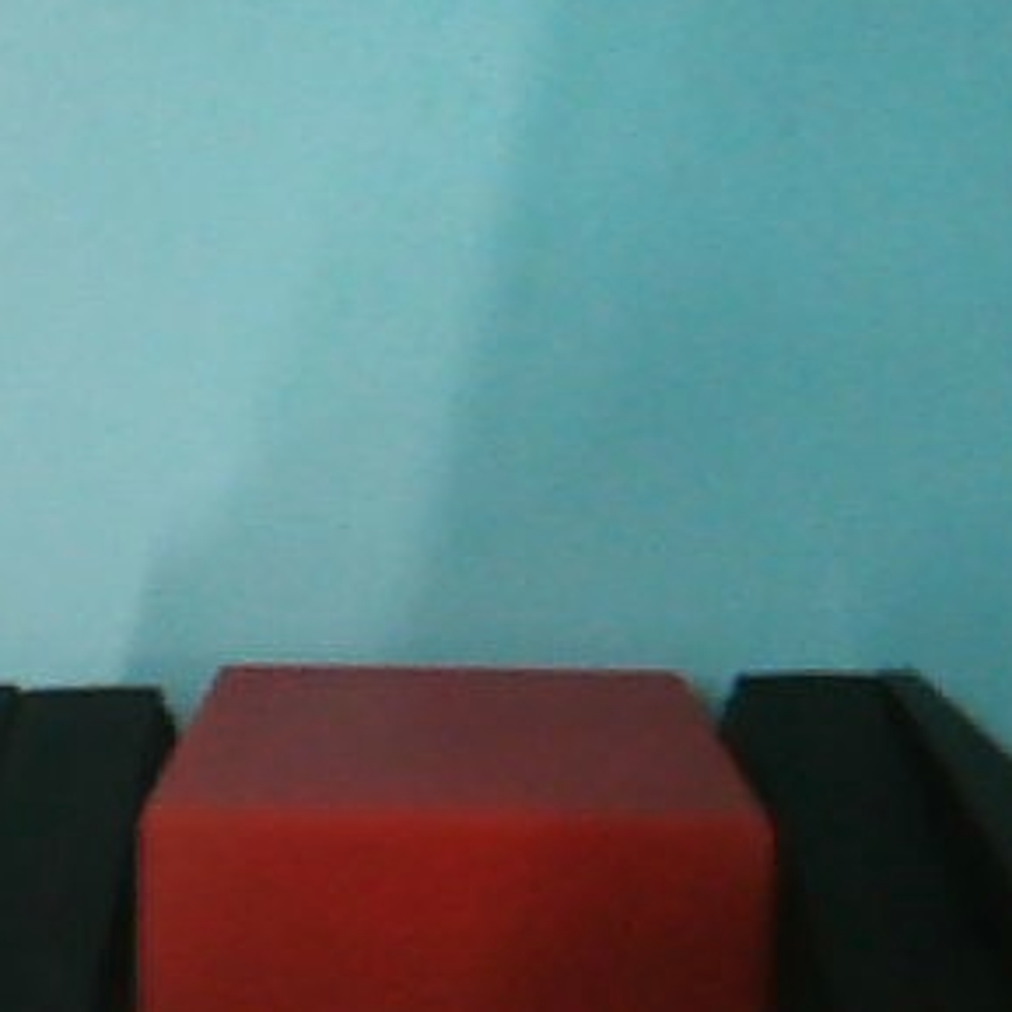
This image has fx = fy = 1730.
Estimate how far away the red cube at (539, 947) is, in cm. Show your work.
True size ≈ 3.3 cm
Edges: (141, 947), (772, 947)
Apparent size = 772 - 141 = 631 px
Depth = focal length * true size / apparent size = 1730 * 3.3 / 631 = 9.0 cm
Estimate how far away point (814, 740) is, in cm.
10.7
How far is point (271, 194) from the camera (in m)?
0.14
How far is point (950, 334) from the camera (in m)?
0.14
